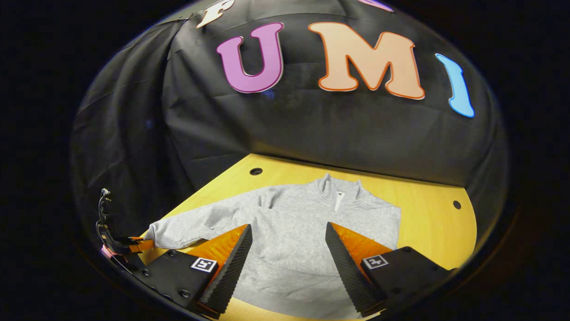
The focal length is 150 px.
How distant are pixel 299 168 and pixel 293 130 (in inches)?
6.98

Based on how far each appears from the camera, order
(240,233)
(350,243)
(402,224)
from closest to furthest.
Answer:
1. (350,243)
2. (240,233)
3. (402,224)

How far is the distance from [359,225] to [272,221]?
9.17 inches

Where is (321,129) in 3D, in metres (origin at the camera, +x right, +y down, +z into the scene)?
(0.130, -0.125, 0.506)

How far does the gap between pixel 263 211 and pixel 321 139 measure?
34.7 centimetres

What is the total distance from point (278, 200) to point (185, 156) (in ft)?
2.147

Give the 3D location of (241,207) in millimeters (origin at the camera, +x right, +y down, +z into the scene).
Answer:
(-135, 162, 423)

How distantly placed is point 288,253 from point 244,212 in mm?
197

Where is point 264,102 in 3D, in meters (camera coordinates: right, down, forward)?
(-0.078, -0.250, 0.520)

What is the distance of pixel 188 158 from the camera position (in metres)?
0.734

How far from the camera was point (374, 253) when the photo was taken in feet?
0.237

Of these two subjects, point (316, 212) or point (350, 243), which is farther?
point (316, 212)

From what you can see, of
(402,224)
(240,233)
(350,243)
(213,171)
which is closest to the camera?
(350,243)

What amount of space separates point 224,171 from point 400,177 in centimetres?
86.3

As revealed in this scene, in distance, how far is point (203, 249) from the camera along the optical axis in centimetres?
8.5

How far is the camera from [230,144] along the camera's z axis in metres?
0.693

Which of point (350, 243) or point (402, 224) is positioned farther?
point (402, 224)

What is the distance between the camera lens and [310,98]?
455 mm

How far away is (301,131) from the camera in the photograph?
0.542 metres

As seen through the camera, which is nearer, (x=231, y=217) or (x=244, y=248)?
(x=244, y=248)

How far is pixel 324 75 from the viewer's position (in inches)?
15.29

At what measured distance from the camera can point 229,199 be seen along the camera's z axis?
451 millimetres

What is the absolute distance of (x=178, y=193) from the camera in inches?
30.11
